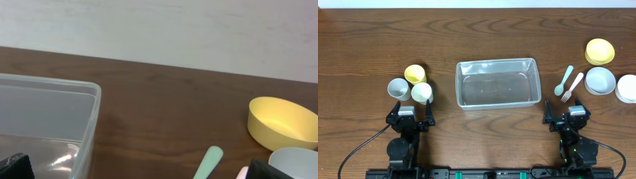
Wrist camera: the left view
* **gripper advance needed to reach the yellow bowl seen at [287, 123]:** 282 millimeters
* **the yellow bowl seen at [287, 123] L-R distance from jaws:** Right: 279 millimeters
